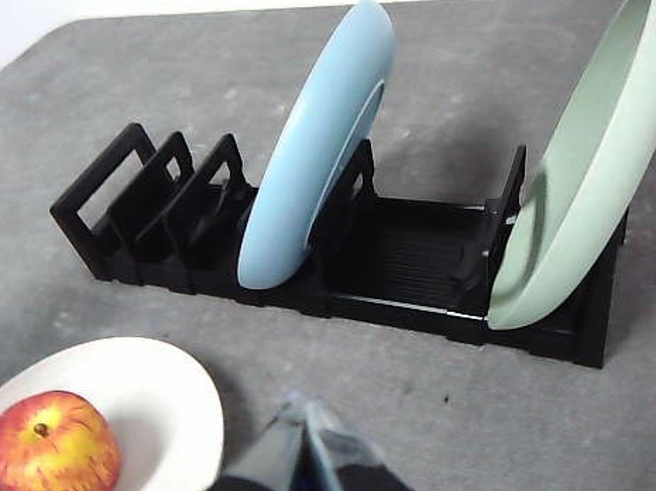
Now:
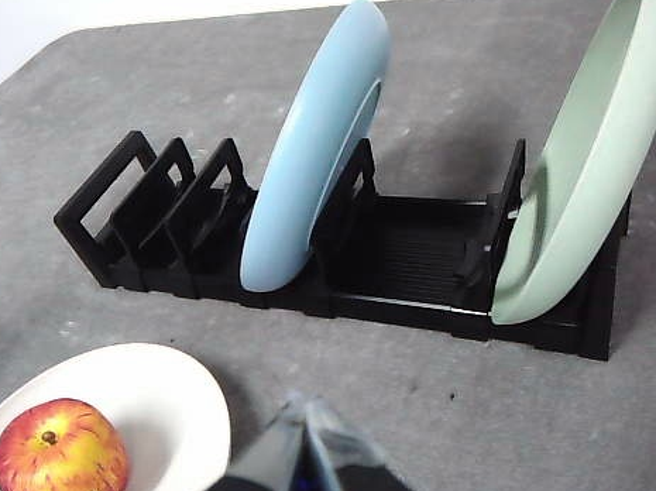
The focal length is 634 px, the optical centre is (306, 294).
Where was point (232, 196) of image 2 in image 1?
[230, 193]
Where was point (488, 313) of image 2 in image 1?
[485, 318]
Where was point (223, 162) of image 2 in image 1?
[222, 158]
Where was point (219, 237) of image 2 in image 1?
[216, 233]
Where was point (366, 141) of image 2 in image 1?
[366, 142]
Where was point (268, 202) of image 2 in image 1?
[268, 200]
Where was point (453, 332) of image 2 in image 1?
[449, 335]
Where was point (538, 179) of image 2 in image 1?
[537, 186]
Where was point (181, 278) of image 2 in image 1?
[177, 273]
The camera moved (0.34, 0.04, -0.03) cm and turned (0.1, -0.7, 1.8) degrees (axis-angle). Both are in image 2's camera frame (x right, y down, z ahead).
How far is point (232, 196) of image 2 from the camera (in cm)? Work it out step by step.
Same point in image 1: (230, 193)
Lens distortion: small
With the camera's turn undone = (230, 193) rotated by (-0.1, 0.7, -1.8) degrees = (235, 197)
Disparity in x = 235 − 232 = 3 px, too small to triangulate
Depth ≈ 54.1 cm
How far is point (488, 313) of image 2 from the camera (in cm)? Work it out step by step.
Same point in image 1: (485, 318)
Lens distortion: small
With the camera's turn undone = (485, 318) rotated by (-0.1, 0.7, -1.8) degrees = (494, 313)
Disparity in x = 494 − 488 = 6 px, too small to triangulate
Depth ≈ 38.9 cm
